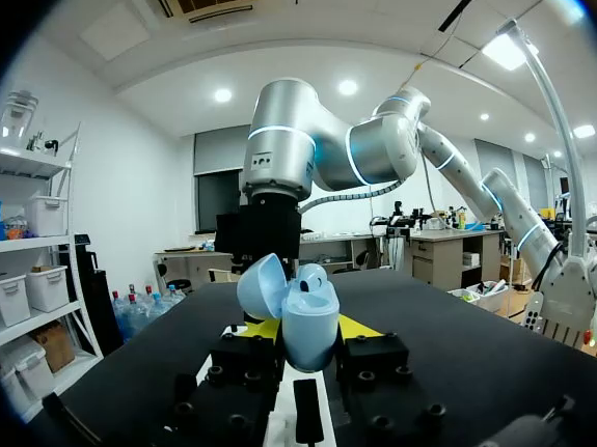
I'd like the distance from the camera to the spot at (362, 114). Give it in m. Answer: 2.69 m
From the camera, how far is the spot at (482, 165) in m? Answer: 2.73 m
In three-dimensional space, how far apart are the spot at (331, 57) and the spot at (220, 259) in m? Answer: 2.60 m
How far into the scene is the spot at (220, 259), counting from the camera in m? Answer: 2.62 m
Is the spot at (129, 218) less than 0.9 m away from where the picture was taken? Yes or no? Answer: no
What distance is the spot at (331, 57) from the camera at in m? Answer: 1.60 m
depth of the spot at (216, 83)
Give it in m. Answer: 1.84 m
